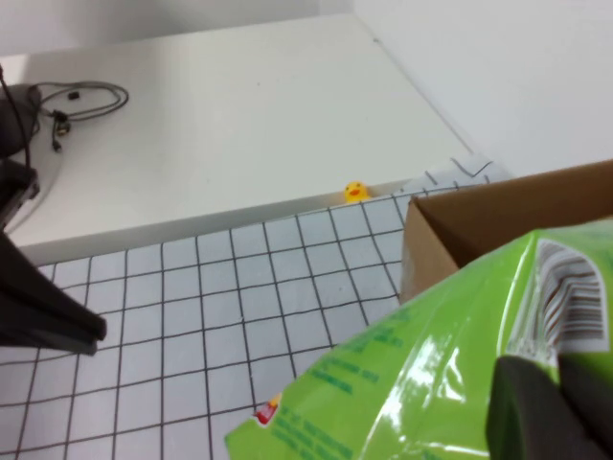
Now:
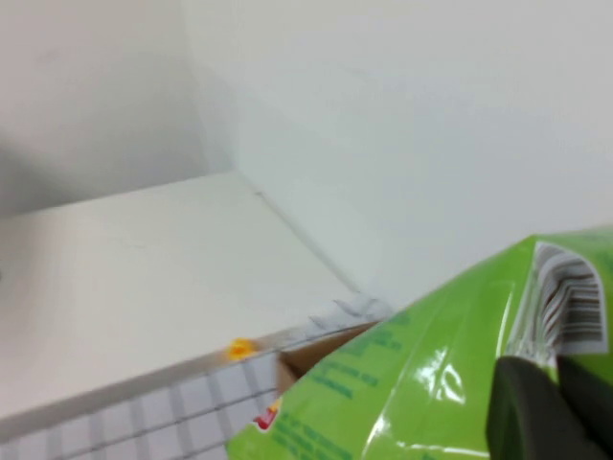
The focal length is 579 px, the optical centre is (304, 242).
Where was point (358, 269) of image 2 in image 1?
[480, 129]
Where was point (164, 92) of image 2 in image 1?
out of view
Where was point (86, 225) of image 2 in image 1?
[208, 57]
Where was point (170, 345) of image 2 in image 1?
[290, 182]
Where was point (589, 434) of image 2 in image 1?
on the gripper
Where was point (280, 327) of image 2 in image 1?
[395, 177]
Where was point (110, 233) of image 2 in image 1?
[231, 67]
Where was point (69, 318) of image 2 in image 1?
[198, 146]
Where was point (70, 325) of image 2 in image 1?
[199, 152]
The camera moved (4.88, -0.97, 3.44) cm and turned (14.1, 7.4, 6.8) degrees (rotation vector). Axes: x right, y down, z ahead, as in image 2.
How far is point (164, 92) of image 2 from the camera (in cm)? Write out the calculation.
In image 1: out of view, so can't triangulate
Depth by eye ≈ 118.6 cm
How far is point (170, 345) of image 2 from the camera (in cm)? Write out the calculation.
In image 1: (290, 182)
Lens distortion: small
With the camera's turn undone = (290, 182) rotated by (-14.1, -7.4, -6.8) degrees = (215, 332)
Parallax in x = 215 − 170 = 45 px
Pixels from centre = 215 − 304 = -89 px
Depth = (focal length × move right − pixels from centre × move ahead) / parallax = (579 × 4.88 − (-89) × 3.44) / 45 = (2825.52 − (-306.16)) / 45 = 3131.68 / 45 = 69.6 cm
